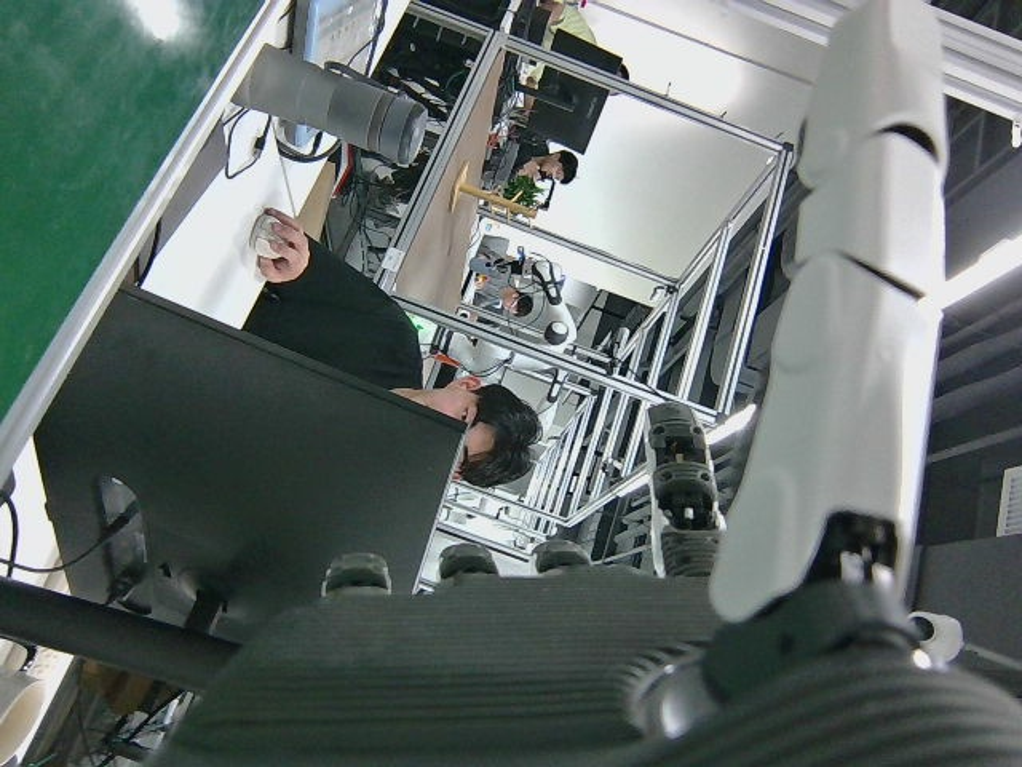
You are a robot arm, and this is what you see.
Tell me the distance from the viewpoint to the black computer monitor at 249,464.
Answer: It's 52 cm away.
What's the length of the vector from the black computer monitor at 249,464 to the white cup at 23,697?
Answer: Straight line: 45 cm.
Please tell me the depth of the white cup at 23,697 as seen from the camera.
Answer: Close to 73 cm.
